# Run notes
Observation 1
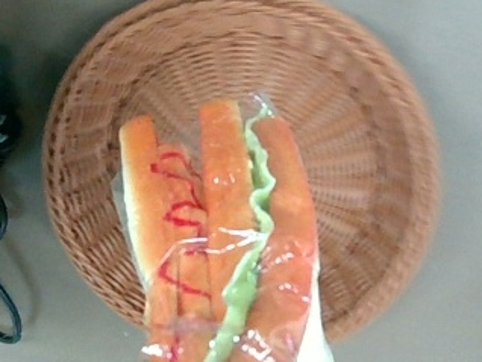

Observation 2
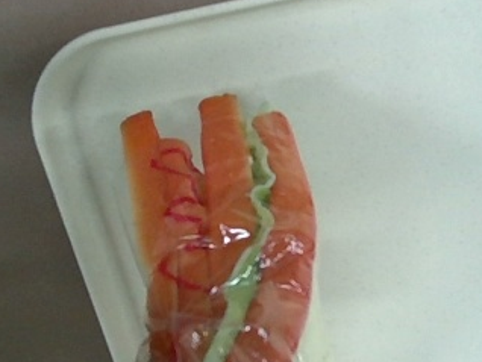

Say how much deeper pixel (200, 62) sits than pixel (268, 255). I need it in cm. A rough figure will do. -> About 7 centimetres.
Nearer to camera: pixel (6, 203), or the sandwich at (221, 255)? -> It looks like the sandwich at (221, 255) is nearer.
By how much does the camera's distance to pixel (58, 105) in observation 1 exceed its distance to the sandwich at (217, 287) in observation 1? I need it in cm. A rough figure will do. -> By about 29 centimetres.
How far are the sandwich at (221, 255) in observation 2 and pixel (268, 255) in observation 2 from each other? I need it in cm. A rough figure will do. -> Roughly 1 centimetre.
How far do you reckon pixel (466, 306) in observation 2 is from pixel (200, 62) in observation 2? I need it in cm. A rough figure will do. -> 15 centimetres
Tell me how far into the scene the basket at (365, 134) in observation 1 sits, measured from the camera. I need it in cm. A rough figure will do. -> Roughly 45 centimetres from the viewpoint.
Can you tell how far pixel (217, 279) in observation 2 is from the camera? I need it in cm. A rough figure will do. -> Pixel (217, 279) in observation 2 sits about 14 centimetres away.
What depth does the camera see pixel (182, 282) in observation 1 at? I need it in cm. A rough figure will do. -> It's about 14 centimetres away.
